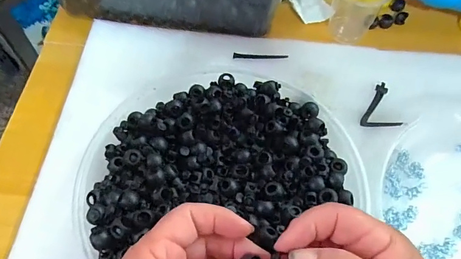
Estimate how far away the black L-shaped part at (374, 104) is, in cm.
37.0
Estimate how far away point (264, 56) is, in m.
0.407
